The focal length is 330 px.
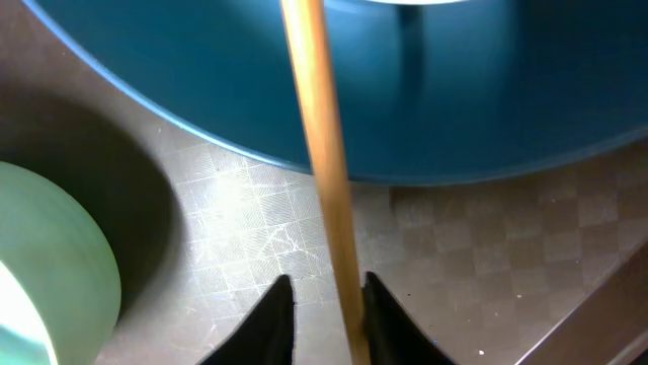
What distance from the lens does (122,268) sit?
14.2 cm

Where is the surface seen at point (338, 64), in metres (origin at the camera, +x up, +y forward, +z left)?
(0.036, 0.103, -0.006)

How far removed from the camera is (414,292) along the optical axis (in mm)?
131

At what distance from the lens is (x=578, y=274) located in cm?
12.2

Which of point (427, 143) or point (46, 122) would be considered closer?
point (427, 143)

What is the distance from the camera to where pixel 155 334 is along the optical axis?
150 mm

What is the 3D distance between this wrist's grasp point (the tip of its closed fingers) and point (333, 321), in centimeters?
5.1

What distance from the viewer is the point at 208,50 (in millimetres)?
89

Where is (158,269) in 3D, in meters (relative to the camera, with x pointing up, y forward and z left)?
(-0.038, 0.140, 0.070)

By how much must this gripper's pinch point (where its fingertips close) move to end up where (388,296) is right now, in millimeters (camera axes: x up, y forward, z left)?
(8, -19, -16)

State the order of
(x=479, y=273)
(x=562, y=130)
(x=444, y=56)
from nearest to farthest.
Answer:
(x=562, y=130) < (x=444, y=56) < (x=479, y=273)

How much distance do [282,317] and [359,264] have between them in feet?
0.187

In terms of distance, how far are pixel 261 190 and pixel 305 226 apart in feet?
0.072

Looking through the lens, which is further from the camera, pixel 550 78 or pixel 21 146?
pixel 21 146

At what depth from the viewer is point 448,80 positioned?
96 millimetres

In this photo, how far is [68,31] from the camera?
6.9 centimetres

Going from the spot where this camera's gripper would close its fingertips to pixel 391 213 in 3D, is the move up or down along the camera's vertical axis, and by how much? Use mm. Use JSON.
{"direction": "up", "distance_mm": 23}

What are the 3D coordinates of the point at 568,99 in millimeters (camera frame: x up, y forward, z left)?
(18, 74, -56)

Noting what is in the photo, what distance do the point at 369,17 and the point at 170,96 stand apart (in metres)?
0.065

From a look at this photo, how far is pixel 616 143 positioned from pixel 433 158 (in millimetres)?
34

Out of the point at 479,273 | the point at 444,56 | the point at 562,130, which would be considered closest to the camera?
the point at 562,130

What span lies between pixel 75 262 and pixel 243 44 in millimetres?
94

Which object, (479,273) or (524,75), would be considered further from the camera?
(479,273)

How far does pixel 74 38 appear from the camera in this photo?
6.9cm

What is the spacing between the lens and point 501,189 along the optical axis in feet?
0.384

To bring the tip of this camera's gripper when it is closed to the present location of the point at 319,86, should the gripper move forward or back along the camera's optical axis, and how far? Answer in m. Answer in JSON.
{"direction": "back", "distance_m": 0.037}

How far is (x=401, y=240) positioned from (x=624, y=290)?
83mm
